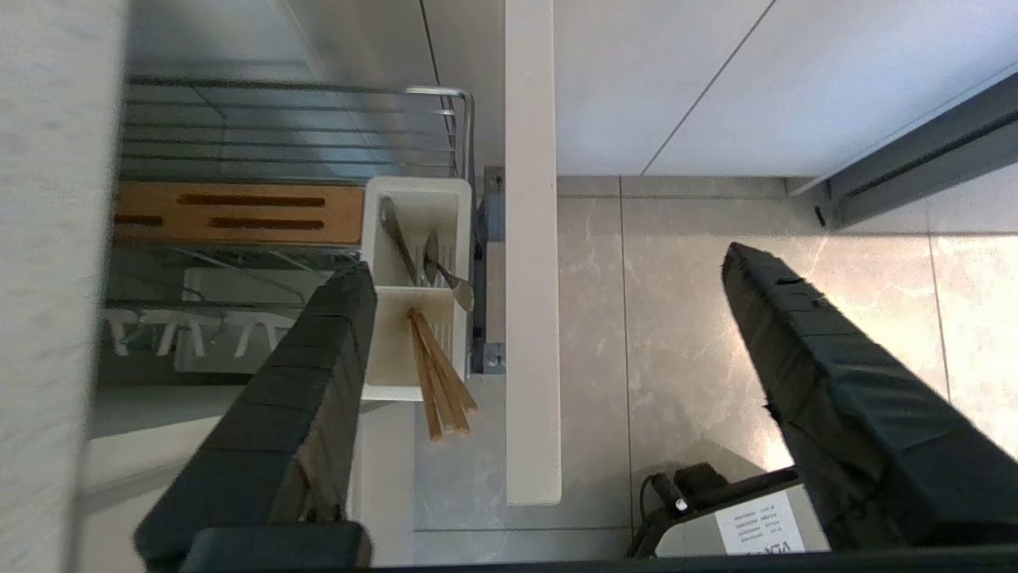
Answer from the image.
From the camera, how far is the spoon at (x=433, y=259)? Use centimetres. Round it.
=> 44cm, roughly.
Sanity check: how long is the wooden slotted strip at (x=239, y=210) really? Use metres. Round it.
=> That's around 0.20m.
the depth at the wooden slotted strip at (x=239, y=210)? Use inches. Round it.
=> About 16in from the camera.
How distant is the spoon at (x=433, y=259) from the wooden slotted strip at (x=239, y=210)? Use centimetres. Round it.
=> It comes to 16cm.
